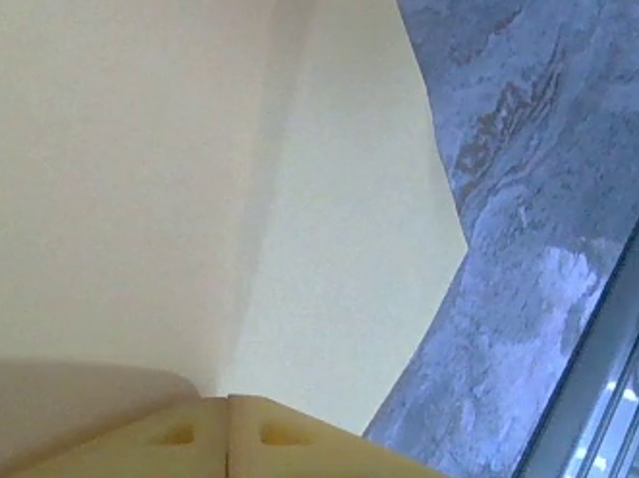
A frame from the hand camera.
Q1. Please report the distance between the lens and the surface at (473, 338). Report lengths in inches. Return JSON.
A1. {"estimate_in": 6.3}

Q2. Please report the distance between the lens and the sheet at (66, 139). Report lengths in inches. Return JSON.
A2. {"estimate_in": 2.8}

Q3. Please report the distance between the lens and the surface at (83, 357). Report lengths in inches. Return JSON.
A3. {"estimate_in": 3.2}

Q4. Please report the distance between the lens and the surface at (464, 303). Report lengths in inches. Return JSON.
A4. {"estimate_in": 6.1}

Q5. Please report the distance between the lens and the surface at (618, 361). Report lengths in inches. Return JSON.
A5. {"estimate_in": 10.1}

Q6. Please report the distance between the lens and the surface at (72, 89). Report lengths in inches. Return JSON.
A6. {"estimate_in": 2.8}

